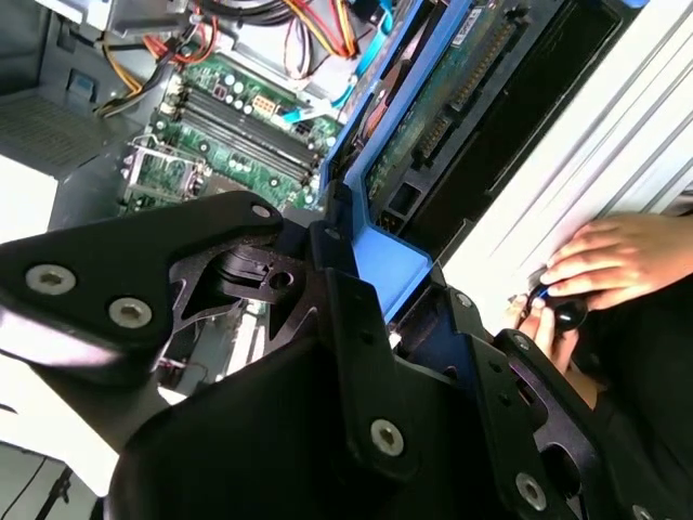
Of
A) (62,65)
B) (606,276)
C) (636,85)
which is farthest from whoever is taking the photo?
(606,276)

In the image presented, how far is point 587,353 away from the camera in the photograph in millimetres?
685

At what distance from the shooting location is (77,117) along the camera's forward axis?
0.366 m

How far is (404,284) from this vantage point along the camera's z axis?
0.136m

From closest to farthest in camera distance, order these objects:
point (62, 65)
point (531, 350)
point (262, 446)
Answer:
point (262, 446) < point (531, 350) < point (62, 65)

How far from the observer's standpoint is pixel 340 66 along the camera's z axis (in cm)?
38.7

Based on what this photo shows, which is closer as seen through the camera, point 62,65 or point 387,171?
point 387,171

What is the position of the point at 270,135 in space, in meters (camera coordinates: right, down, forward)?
(-0.071, -0.115, 0.405)

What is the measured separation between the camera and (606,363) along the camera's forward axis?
2.188ft

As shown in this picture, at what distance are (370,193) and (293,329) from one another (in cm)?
6.7

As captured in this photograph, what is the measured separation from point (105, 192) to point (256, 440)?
0.395m

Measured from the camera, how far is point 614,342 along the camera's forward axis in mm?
645

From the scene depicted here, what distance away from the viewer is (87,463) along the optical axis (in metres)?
0.065

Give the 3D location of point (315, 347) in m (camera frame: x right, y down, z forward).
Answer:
(-0.006, 0.018, 0.085)

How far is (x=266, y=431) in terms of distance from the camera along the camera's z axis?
0.065 meters

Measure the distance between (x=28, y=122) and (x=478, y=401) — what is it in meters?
0.378

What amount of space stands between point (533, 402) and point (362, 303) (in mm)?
55

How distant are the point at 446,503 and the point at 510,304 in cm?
49.7

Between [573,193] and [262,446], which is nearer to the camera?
[262,446]

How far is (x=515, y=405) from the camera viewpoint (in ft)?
0.289

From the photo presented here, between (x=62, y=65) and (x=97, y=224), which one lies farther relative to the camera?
(x=62, y=65)

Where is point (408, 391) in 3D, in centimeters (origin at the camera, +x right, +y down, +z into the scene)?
(1.3, 2.7, 8.6)

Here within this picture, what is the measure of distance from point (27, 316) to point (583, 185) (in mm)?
508
